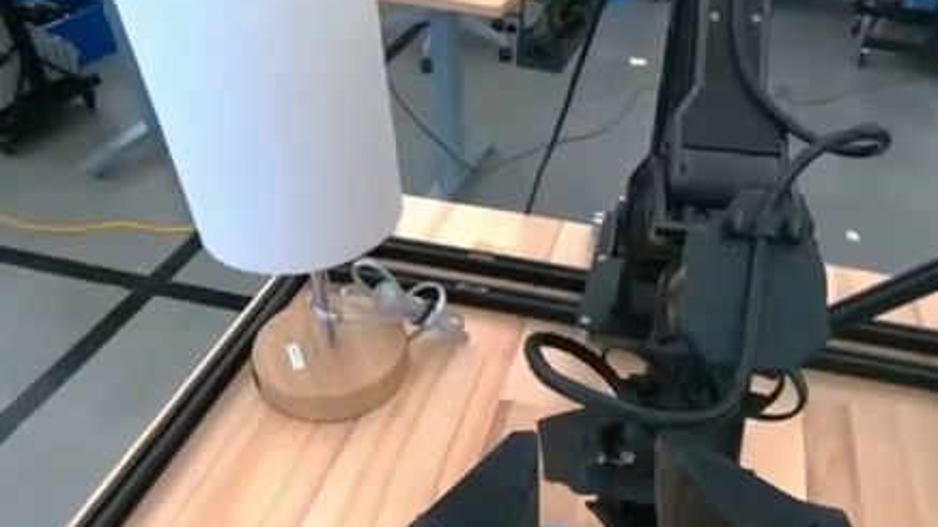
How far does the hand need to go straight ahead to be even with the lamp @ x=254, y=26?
33.5 cm.

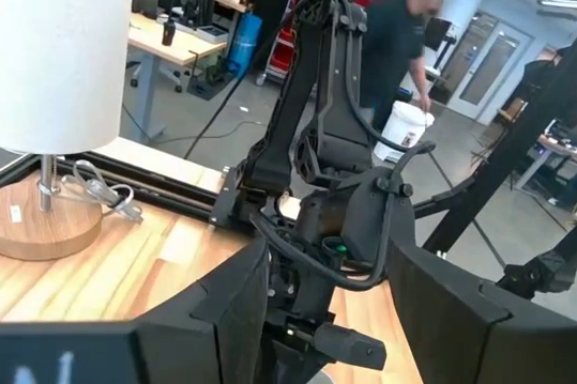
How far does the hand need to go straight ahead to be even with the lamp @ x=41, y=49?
25.1 cm.

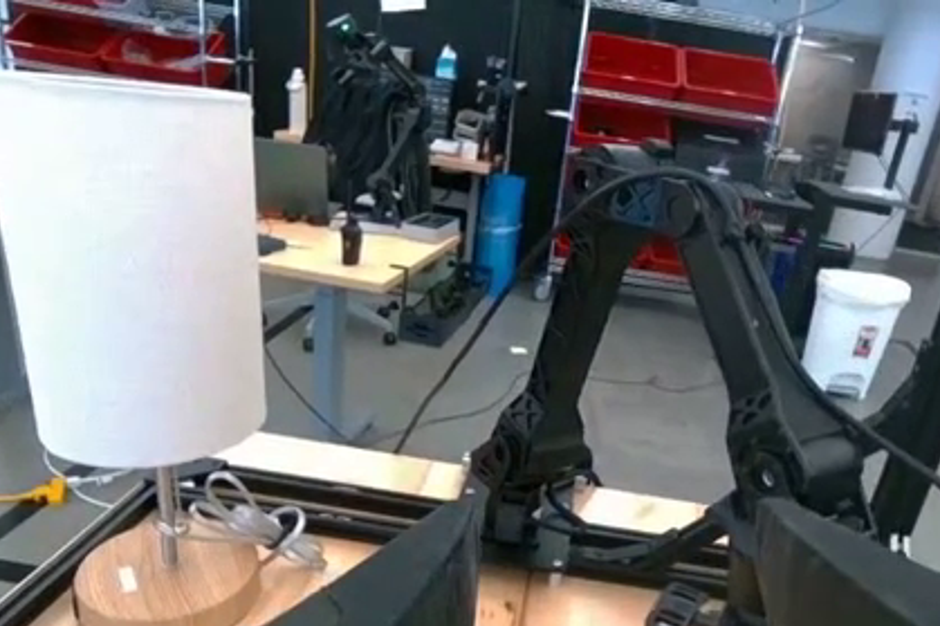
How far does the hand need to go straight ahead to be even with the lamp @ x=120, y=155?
35.1 cm.

